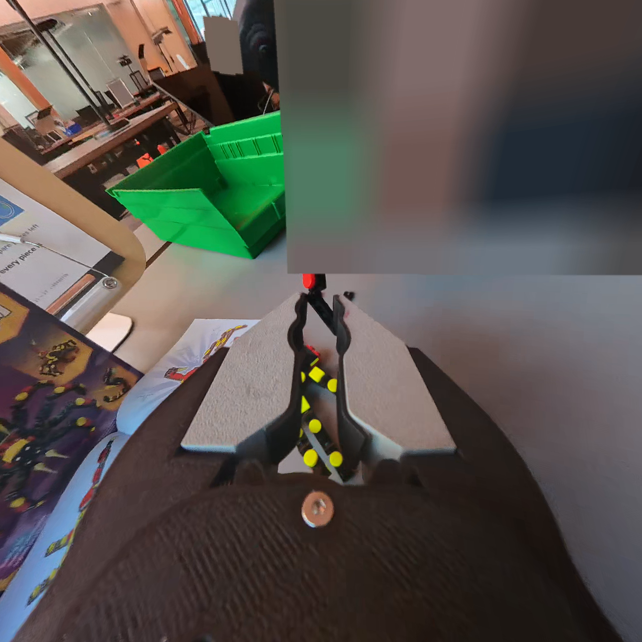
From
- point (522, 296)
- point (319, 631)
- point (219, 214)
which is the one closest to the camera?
point (319, 631)

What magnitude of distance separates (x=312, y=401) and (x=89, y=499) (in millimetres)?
174

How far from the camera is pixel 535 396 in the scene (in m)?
0.157

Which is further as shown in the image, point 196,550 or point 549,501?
point 549,501

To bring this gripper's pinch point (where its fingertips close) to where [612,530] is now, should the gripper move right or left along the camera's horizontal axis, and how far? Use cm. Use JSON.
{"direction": "right", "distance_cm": 12.7}

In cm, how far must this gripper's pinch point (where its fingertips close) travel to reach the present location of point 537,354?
14.4

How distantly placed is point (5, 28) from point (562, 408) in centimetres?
766.9

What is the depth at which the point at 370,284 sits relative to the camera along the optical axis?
0.257 m

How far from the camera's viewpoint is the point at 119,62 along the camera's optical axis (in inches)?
183.20

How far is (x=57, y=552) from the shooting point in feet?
0.590

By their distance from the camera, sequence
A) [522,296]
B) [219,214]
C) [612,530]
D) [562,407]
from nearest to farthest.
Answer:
[612,530]
[562,407]
[522,296]
[219,214]

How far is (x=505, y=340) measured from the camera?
0.184 m

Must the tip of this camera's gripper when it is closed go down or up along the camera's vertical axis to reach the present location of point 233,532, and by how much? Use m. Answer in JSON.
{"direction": "down", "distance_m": 0.052}

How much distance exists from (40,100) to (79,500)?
23.264 ft

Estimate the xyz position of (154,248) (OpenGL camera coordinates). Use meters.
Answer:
(-0.299, 0.130, -0.484)

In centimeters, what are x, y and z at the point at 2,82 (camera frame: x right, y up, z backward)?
(-497.4, 372.5, -421.1)

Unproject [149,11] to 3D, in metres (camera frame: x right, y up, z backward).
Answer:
(-3.131, 5.671, -4.931)

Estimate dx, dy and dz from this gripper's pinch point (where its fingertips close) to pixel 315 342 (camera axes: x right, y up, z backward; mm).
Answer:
(-4, -34, -81)

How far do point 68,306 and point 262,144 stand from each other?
0.365 meters

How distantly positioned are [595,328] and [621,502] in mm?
100

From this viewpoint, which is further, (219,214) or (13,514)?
(219,214)

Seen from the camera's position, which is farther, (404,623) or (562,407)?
(562,407)

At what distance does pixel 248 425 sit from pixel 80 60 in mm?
7480

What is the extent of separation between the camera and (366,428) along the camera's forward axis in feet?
0.223

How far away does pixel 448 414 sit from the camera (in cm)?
7.2

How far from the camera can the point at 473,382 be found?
17.3 cm

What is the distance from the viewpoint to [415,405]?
7.4 cm
